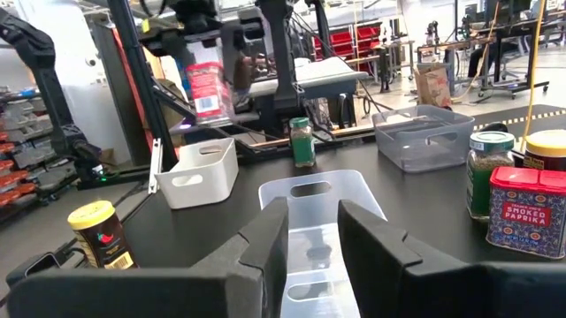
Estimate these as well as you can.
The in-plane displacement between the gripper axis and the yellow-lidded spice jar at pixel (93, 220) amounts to two hundred forty-three millimetres to the left and one hundred thirty-two millimetres down.
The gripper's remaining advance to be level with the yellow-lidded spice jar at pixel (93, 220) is one hundred ninety-nine millimetres.
